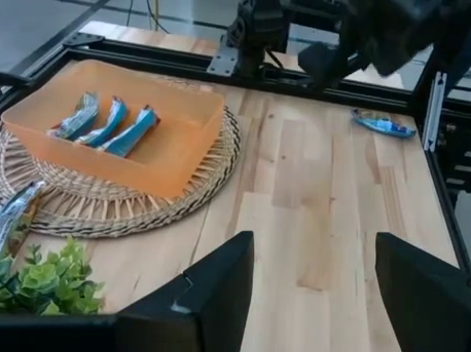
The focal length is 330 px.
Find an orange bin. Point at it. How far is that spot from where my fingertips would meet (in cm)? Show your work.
Where the fingertips would meet: at (315, 246), depth ≈ 11.0 cm
Orange bin: at (193, 108), depth ≈ 56.8 cm
Ahead = object depth - fingertip depth = 56.8 - 11.0 = 45.8 cm
Right of the fingertips ≈ -16.5 cm
Down from the fingertips ≈ -15.6 cm
Straight-line distance = √(ahead² + right² + down²) = √(45.8² + (-16.5)² + (-15.6)²) = 51.1 cm
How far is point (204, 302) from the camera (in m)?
0.061
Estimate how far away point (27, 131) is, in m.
0.443
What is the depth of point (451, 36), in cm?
58.7
